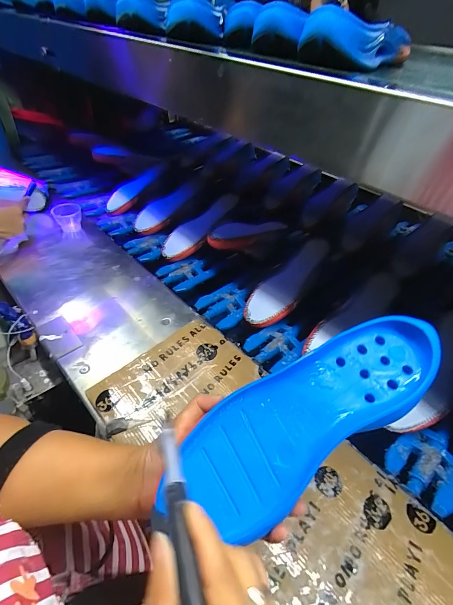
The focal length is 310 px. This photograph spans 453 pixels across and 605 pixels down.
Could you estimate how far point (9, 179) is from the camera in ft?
2.390

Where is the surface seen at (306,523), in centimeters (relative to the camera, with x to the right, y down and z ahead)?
(9.1, 25.1, 35.9)

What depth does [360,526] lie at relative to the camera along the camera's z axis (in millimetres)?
362

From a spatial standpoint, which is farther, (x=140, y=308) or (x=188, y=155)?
(x=188, y=155)

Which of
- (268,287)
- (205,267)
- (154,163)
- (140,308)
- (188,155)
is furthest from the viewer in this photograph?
(188,155)

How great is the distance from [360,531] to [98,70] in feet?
2.803

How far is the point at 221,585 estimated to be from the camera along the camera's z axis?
6.00 inches

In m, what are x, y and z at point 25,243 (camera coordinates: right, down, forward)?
(-0.471, -0.138, 0.718)

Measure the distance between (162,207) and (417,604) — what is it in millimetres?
838

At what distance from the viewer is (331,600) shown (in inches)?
12.42

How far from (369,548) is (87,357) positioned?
451 millimetres

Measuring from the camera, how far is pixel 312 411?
27.6 centimetres

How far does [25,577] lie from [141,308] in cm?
43.4

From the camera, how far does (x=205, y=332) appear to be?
545 mm

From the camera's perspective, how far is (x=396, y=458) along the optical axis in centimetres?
45.7

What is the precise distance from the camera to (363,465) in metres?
0.408

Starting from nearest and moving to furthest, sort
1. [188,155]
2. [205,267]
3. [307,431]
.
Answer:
[307,431], [205,267], [188,155]

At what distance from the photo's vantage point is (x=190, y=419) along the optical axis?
0.973 ft

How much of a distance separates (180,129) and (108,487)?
1496mm

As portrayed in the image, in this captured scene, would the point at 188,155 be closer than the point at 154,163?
No

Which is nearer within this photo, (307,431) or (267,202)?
(307,431)

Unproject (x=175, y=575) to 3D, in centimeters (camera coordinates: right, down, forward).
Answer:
(-2.6, 13.9, 16.1)

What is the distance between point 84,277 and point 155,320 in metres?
0.193
